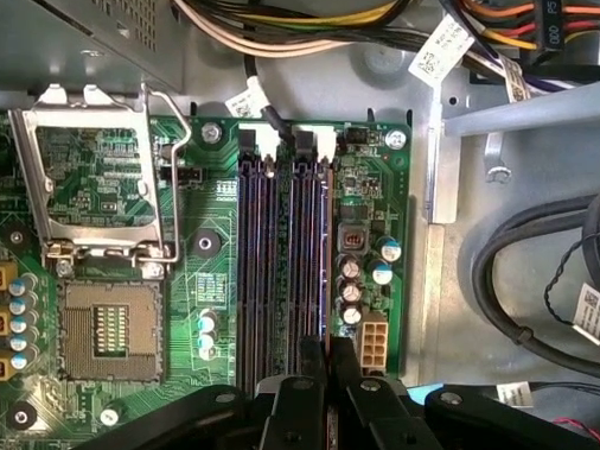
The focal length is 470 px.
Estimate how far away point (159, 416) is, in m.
0.10
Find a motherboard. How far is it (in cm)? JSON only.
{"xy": [51, 340], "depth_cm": 19.0}
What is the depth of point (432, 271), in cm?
20.4
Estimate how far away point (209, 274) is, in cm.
18.9
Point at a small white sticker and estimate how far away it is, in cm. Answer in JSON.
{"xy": [510, 390], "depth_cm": 19.7}
